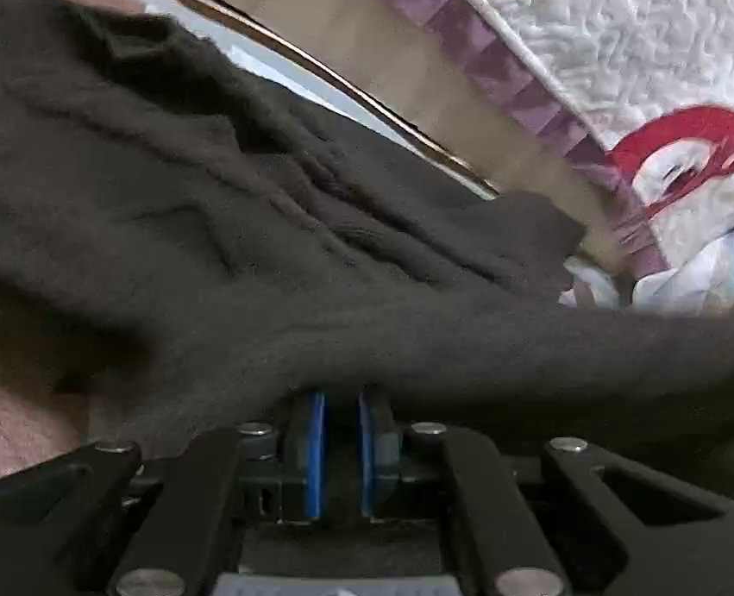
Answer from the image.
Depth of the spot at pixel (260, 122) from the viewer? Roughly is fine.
about 34 centimetres

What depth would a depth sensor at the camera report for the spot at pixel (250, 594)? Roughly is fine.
about 6 centimetres

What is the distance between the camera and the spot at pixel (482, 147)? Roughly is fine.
about 64 centimetres

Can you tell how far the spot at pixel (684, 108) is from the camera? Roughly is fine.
about 61 centimetres

